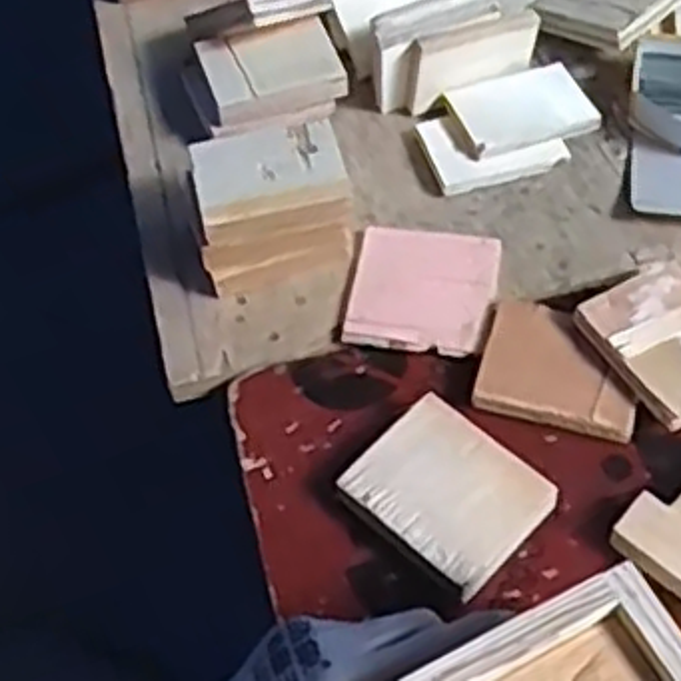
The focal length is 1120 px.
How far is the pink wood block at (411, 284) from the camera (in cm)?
69.0
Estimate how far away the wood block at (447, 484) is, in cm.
59.9
